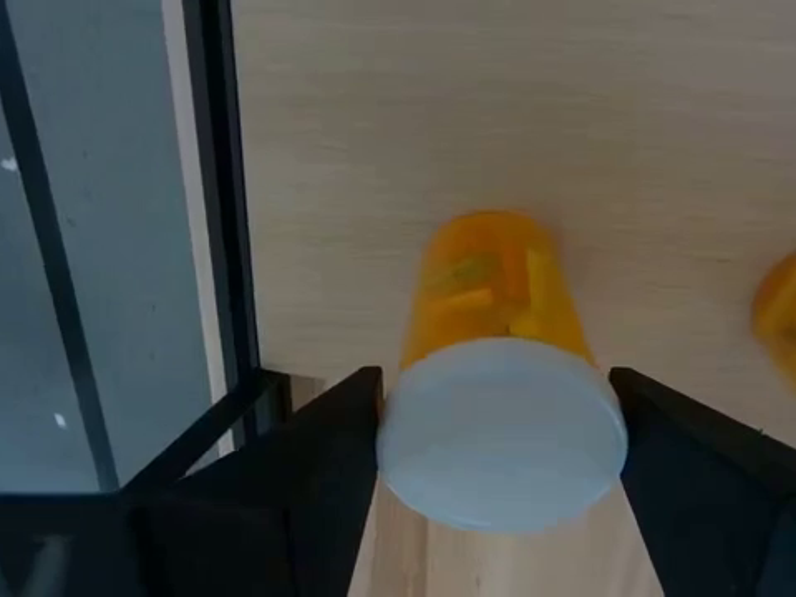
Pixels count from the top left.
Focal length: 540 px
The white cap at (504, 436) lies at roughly 9.1 cm from the camera.
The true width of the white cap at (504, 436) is 4.2 cm.
